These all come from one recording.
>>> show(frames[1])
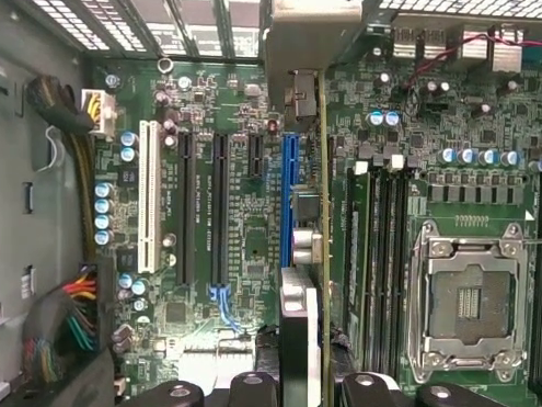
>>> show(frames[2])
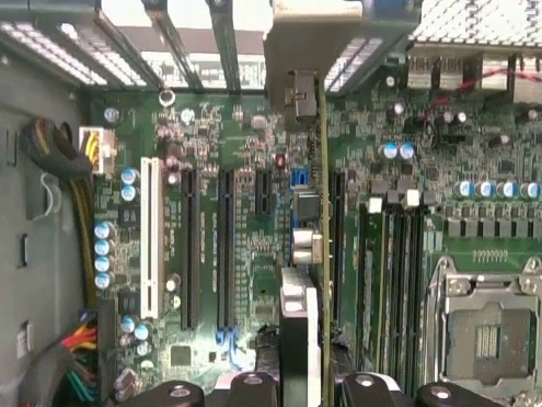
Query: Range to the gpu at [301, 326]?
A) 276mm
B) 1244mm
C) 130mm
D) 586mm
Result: C
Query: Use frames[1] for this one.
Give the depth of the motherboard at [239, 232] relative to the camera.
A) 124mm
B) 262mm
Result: B
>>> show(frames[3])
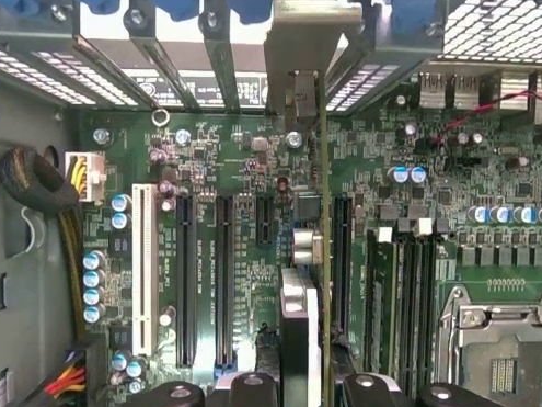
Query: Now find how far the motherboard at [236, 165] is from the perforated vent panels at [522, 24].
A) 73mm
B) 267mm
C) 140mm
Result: C
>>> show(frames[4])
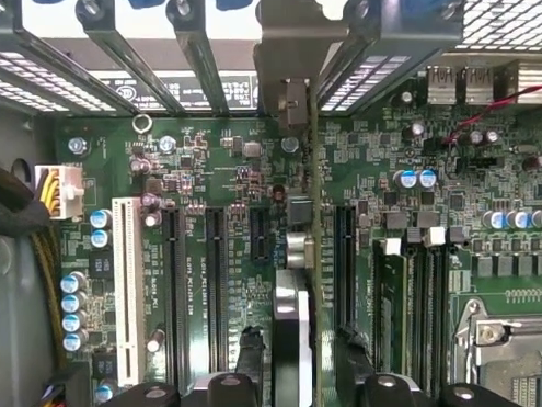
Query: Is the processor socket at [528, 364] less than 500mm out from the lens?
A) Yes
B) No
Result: A
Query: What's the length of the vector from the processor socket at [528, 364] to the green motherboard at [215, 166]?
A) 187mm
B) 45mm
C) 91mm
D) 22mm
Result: A
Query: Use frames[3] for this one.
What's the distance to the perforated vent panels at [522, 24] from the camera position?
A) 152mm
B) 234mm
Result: A
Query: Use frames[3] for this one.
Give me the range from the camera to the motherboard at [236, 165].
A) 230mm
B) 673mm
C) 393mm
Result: A
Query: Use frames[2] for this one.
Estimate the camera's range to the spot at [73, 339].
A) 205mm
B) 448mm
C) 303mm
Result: A
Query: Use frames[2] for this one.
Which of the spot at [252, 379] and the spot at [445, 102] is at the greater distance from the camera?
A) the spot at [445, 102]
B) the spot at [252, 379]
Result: A
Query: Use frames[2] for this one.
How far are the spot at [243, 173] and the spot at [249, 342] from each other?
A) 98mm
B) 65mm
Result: A
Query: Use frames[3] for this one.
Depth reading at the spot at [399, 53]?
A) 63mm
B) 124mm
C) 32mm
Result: B
